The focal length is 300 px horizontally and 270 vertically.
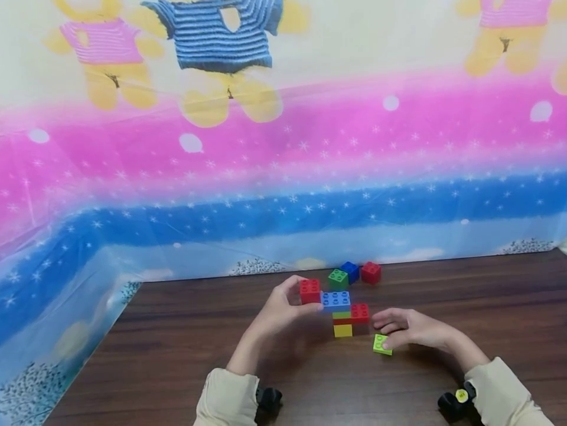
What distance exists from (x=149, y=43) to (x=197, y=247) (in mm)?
420

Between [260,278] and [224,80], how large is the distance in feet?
1.525

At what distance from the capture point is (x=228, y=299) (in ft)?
2.149

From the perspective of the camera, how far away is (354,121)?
0.524 metres

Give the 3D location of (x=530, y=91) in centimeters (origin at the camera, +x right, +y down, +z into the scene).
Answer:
(43.1, -23.7, 47.3)

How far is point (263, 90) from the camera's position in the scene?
497 millimetres

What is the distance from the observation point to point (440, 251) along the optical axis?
2.139ft

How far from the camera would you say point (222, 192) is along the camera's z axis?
60.2 centimetres

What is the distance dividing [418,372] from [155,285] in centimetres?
59.2

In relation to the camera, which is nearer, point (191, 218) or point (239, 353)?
point (239, 353)

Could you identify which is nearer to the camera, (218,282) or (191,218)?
(191,218)

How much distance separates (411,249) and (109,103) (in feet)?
2.169

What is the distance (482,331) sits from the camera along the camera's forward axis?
49.2 cm

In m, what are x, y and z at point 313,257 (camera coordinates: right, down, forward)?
(0.069, 0.115, 0.676)

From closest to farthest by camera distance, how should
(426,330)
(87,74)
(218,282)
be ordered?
(426,330) → (87,74) → (218,282)

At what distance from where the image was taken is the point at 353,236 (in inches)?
25.33

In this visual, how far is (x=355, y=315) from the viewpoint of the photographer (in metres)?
0.499

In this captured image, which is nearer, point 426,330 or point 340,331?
point 426,330

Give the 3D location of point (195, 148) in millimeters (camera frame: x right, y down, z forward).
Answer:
(-157, -128, 554)

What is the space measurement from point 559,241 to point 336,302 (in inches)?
22.51

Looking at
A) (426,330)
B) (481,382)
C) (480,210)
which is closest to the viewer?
(481,382)

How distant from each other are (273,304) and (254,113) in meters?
0.351

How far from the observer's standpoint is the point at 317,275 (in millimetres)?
693
